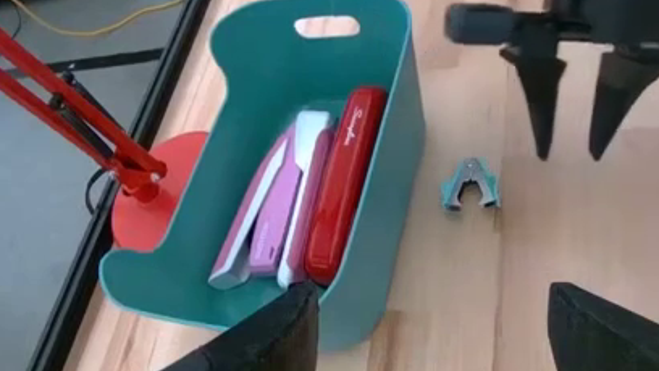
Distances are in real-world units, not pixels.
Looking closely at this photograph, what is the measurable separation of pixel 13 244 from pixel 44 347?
1751mm

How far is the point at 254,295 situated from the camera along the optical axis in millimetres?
439

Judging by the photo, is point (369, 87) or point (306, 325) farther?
point (369, 87)

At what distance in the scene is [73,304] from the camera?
0.510 m

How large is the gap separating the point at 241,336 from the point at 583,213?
0.360 meters

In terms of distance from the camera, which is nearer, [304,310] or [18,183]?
[304,310]

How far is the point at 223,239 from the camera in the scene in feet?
1.506

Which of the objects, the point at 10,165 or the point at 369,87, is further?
the point at 10,165

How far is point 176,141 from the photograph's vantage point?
1.812 ft

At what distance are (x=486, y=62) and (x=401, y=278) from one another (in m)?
0.227

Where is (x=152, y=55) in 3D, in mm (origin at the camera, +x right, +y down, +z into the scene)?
(-726, -536, 2307)

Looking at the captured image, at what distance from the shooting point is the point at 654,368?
0.064m

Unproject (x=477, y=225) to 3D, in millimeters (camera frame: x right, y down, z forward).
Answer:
(118, 31, 404)

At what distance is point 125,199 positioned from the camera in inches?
21.00

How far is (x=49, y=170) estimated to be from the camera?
216.0cm

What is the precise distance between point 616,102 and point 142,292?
0.342m

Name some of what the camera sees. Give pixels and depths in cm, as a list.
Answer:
- pink-and-white stapler [273,200]: 45.1 cm
- red stapler [338,181]: 41.1 cm
- teal bin [390,116]: 34.5 cm
- small teal stapler remover [474,171]: 41.5 cm

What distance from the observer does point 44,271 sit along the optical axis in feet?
6.153
